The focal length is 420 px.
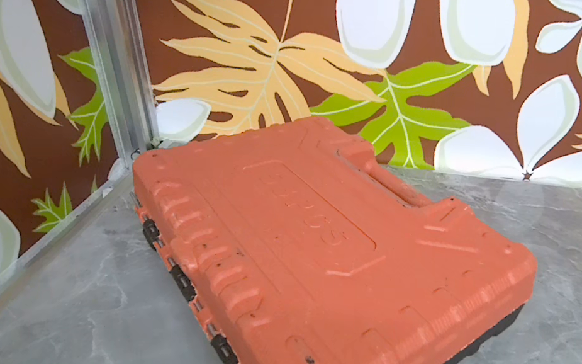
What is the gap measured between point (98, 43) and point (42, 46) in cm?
6.9

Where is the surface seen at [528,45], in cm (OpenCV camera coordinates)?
(25.1, -13.5, 42.2)

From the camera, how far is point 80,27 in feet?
1.606

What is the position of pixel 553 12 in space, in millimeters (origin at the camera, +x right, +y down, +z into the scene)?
(266, -161, 404)

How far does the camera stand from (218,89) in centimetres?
53.3

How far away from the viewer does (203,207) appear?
0.997ft

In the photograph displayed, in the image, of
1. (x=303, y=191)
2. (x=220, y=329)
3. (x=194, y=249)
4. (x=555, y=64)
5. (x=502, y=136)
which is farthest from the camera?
(x=502, y=136)

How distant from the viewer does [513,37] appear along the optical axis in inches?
16.63

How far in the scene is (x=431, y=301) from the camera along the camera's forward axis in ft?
0.730

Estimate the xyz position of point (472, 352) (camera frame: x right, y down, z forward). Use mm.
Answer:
(117, 103, 249)

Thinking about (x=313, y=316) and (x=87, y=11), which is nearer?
(x=313, y=316)

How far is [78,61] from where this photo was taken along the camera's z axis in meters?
0.489

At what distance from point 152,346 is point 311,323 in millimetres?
119

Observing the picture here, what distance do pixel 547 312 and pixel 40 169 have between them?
458 mm

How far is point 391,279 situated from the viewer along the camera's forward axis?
9.39 inches

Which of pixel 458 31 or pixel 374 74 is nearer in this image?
pixel 458 31

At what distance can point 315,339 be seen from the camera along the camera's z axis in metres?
0.204

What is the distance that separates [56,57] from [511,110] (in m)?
0.463

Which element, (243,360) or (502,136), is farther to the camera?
(502,136)

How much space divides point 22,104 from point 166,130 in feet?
0.552

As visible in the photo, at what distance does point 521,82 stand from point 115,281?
1.403 feet

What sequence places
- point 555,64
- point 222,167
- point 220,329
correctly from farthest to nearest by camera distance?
point 555,64, point 222,167, point 220,329

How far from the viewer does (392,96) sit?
1.585 feet
